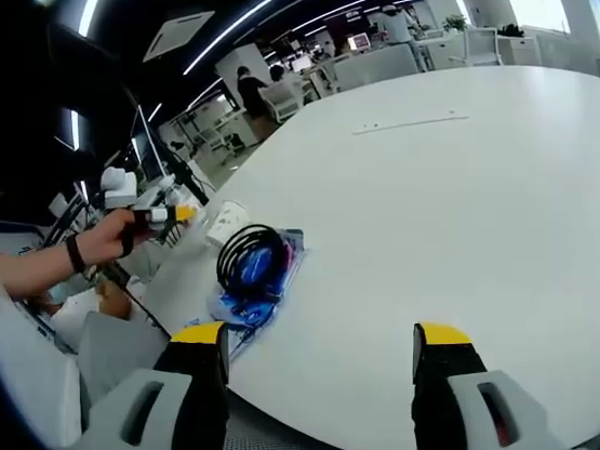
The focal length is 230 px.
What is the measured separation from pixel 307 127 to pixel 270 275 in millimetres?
657

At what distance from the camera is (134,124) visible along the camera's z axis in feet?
1.813

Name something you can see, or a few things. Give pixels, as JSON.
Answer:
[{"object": "coiled black cable", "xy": [250, 259]}]

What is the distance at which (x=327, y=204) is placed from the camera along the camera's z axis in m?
0.370

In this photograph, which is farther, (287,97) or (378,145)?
(287,97)

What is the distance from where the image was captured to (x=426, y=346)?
0.248ft

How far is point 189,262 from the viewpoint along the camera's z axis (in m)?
0.473

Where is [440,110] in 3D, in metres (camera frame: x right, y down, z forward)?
(0.333, -0.276, 0.422)

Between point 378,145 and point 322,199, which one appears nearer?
point 322,199

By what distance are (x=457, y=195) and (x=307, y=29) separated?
4.966 m

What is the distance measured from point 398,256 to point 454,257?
0.209 feet

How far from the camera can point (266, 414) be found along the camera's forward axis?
168mm

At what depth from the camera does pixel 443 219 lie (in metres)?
0.233

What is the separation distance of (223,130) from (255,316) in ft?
15.567

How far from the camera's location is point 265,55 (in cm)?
393.8

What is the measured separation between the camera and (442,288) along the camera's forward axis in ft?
0.592

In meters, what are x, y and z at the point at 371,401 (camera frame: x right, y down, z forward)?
(0.056, 0.147, 0.140)

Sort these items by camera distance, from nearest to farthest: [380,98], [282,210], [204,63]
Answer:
[282,210] < [380,98] < [204,63]
